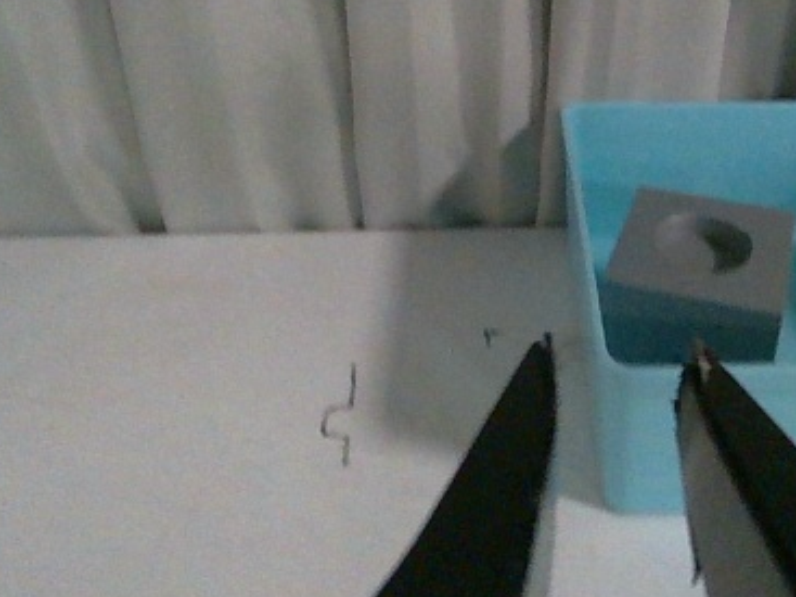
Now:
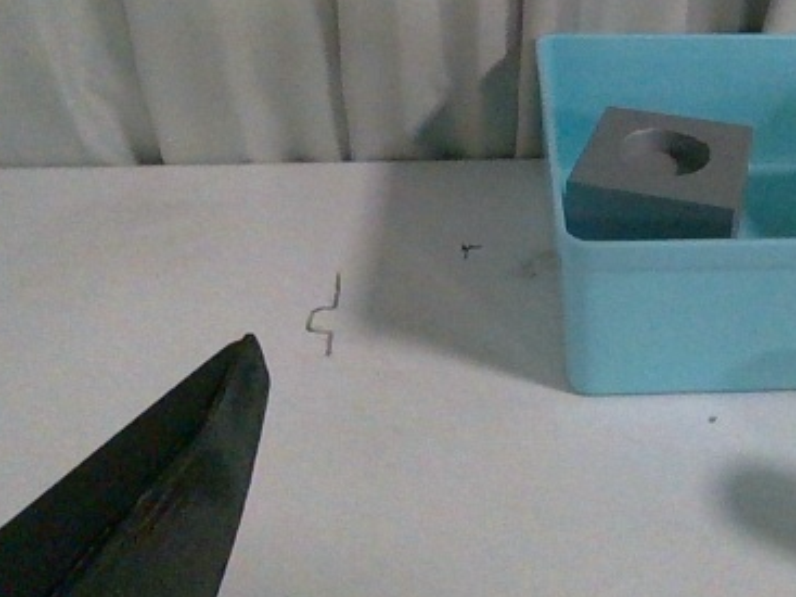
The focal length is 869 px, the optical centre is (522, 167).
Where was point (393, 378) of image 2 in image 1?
[414, 491]
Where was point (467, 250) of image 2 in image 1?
[489, 337]
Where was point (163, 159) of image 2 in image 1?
[167, 228]
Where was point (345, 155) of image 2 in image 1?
[358, 222]
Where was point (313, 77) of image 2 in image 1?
[323, 141]
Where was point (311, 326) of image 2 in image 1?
[326, 430]
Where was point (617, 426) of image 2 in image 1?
[656, 550]
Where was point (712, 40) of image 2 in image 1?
[750, 108]
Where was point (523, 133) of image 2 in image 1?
[546, 202]
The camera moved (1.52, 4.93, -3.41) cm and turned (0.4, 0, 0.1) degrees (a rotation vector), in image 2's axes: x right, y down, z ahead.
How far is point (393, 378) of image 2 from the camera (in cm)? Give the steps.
In image 1: (414, 491)
Lens distortion: small
Corrected for the turn = (414, 491) rotated by (-0.4, 0, -0.1) degrees = (414, 498)
Disparity in y = 498 − 378 = 120 px
Pixels from centre = 498 − 167 = 331 px
Depth = (focal length × move down − pixels from centre × move ahead) ÷ disparity = (869 × 4.93 − 331 × (-3.41)) ÷ 120 = (4284.17 − (-1128.71)) ÷ 120 = 5412.88 ÷ 120 = 45.1 cm
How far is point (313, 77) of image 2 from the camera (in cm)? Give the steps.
In image 1: (323, 141)
Lens distortion: small
Corrected for the turn = (323, 141) rotated by (-0.4, 0, -0.1) degrees = (323, 147)
Disparity in y = 147 − 77 = 70 px
Pixels from centre = 147 − 167 = -20 px
Depth = (focal length × move down − pixels from centre × move ahead) ÷ disparity = (869 × 4.93 − (-20) × (-3.41)) ÷ 70 = (4284.17 − 68.2) ÷ 70 = 4215.97 ÷ 70 = 60.2 cm
